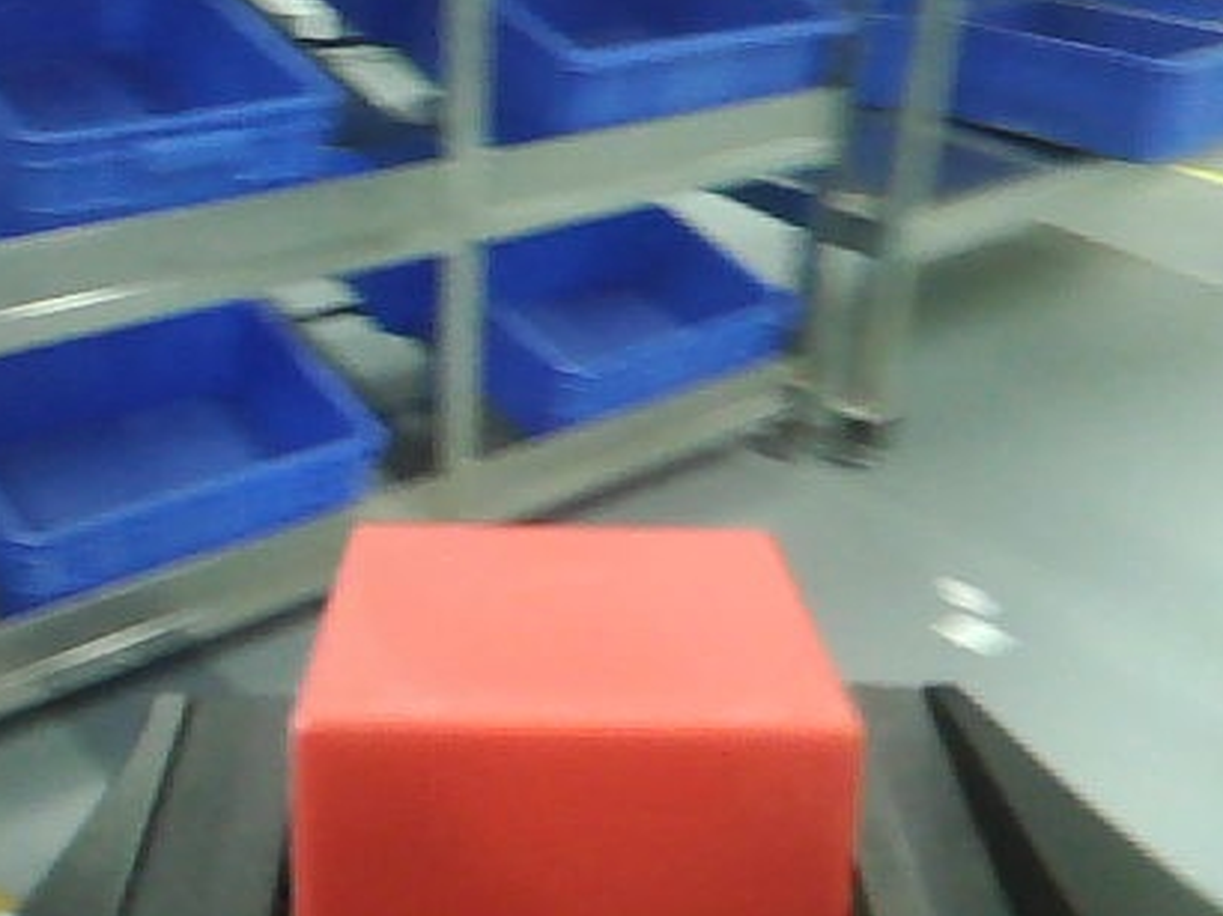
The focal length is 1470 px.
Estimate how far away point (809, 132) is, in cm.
193.9
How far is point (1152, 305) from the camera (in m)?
2.735
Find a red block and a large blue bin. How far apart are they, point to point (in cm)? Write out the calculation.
Red block: pixel (577, 741), depth ≈ 8.4 cm
Large blue bin: pixel (73, 70), depth ≈ 172.1 cm
Offset in the image plane ≈ 68.4 cm
Depth offset = 172.1 − 8.4 = 163.7 cm
Total distance = √(offset in the image plane² + depth offset²) = √(68.4² + 163.7²) = 177.4 cm
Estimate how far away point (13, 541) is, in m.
1.455
